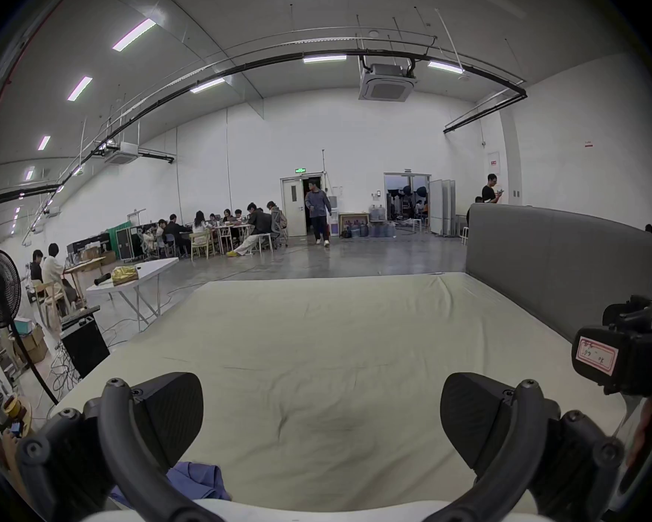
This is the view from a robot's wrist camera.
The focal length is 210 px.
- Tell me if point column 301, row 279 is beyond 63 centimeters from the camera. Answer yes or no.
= yes
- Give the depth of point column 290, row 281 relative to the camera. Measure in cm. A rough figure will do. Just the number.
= 143
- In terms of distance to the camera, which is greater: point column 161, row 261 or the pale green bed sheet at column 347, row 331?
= point column 161, row 261
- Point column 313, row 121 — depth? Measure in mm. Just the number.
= 6200
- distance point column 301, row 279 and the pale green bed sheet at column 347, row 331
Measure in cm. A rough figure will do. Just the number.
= 71
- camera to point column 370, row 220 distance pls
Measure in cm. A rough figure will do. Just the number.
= 651
